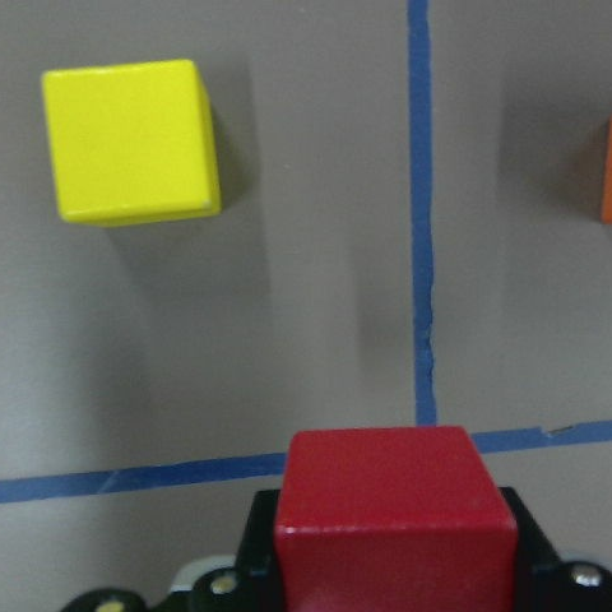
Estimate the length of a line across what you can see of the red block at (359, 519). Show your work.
Physical span ≈ 5.1 cm
Edge pixels: (277, 519), (513, 519)
Span in the image = 513 − 277 = 236 px
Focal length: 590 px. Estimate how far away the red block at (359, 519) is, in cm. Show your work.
Depth = focal length × physical span / span in the image = 590 × 5.1 / 236 = 12.8 cm
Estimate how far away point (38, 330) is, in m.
0.244
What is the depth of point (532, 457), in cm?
27.3
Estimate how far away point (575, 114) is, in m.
0.261
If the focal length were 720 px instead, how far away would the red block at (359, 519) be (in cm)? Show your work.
Depth = focal length × physical span / span in the image = 720 × 5.1 / 236 = 15.6 cm
